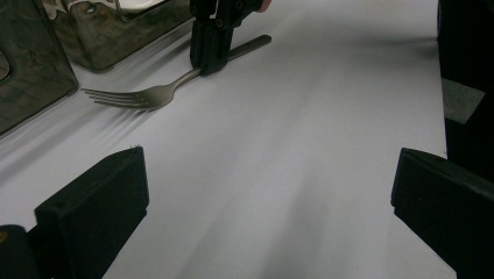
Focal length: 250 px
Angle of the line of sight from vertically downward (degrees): 41
